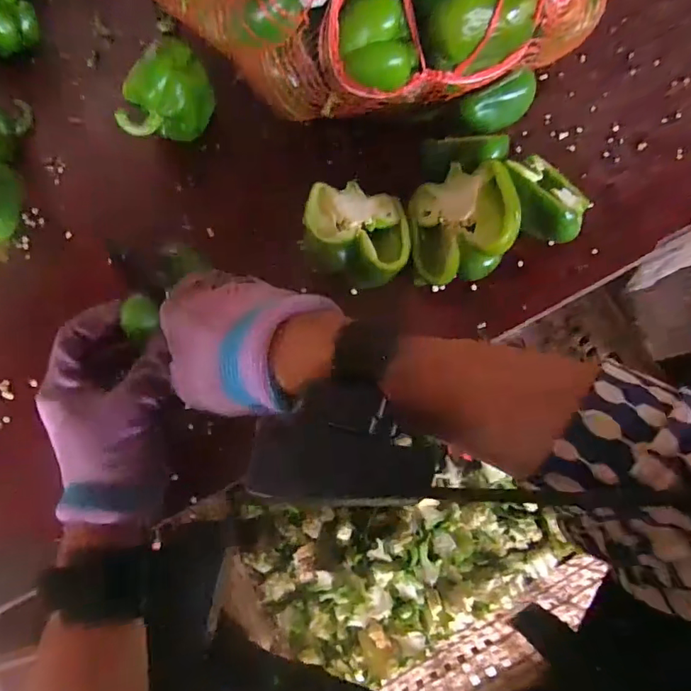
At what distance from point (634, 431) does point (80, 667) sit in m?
0.272

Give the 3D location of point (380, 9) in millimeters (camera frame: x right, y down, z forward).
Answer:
(25, -241, 360)

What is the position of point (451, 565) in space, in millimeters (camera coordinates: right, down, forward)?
(134, 277, 619)

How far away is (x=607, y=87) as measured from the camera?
46.8 cm

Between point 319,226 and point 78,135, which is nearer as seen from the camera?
point 319,226

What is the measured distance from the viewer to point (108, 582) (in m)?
0.264

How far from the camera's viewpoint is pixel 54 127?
0.493 metres

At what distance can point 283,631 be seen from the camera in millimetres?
633

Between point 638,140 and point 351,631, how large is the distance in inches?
24.53

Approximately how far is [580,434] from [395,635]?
53.3 centimetres

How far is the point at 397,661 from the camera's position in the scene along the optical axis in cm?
60.5

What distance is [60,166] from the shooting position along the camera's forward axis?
1.543 ft

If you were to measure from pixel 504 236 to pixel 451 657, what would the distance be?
47.7 cm

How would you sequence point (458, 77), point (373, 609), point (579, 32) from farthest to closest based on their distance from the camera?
point (373, 609) > point (579, 32) > point (458, 77)

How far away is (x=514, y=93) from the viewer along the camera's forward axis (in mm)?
401

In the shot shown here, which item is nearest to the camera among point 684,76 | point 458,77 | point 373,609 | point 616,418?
point 616,418

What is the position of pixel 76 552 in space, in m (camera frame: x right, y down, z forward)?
(-0.138, 0.107, 0.258)

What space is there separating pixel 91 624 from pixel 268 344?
17.5cm

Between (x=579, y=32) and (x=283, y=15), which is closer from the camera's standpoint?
(x=283, y=15)

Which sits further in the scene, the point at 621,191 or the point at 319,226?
the point at 621,191

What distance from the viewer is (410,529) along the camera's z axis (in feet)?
2.029

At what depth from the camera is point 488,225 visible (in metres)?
0.349

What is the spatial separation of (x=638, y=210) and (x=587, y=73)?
174mm
